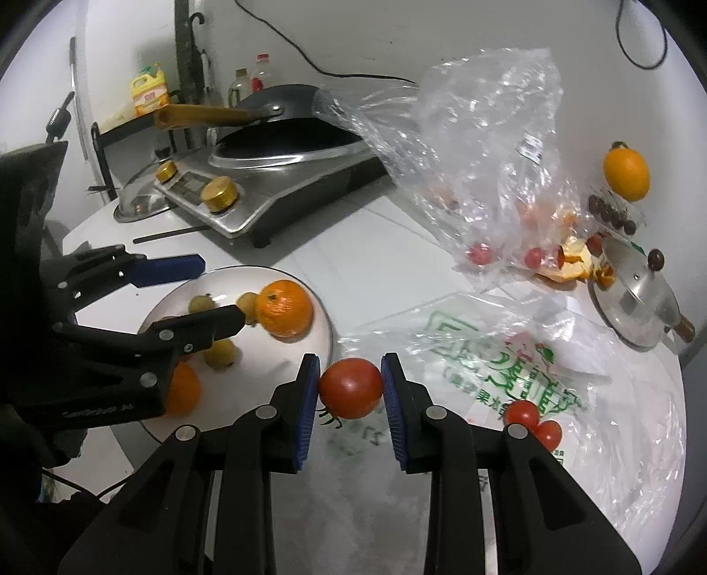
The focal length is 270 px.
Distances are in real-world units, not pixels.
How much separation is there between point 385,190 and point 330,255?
20.0 centimetres

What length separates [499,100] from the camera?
199 millimetres

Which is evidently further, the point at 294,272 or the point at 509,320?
the point at 294,272

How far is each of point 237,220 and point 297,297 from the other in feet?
0.358

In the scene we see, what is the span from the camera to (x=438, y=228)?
0.326m

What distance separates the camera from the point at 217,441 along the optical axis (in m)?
0.067

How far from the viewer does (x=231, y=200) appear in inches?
9.96

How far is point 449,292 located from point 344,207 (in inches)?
8.15

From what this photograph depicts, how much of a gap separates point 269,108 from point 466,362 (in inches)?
18.08

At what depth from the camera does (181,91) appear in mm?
673

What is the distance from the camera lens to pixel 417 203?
34.1 cm

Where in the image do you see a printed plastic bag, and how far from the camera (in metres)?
(499, 354), 0.201 metres

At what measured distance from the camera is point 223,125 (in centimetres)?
29.8

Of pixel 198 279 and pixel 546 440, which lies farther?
pixel 198 279

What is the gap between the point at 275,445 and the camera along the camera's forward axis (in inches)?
2.68

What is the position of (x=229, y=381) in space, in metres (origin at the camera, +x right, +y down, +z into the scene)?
(-0.093, 0.072, 0.190)

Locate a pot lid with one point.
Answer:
(636, 305)

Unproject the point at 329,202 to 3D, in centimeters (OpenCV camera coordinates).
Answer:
(-2.9, -12.8, 39.3)

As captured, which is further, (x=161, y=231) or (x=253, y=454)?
(x=161, y=231)

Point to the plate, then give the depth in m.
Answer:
(325,336), 0.193 m

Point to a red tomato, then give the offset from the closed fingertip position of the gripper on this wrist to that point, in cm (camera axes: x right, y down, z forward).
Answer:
[351, 388], offset (0.0, 0.4, -2.2)
